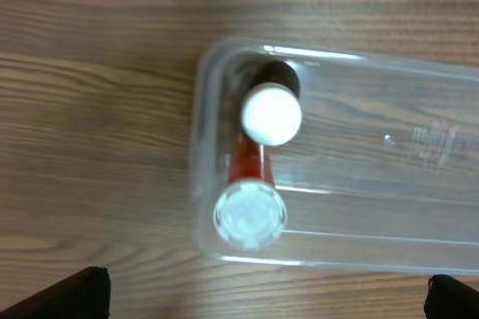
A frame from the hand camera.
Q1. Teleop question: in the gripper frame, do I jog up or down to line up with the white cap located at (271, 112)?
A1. Go up.

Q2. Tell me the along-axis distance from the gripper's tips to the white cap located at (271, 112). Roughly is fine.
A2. 8 centimetres ahead.

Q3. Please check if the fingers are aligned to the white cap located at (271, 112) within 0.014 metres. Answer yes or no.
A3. no

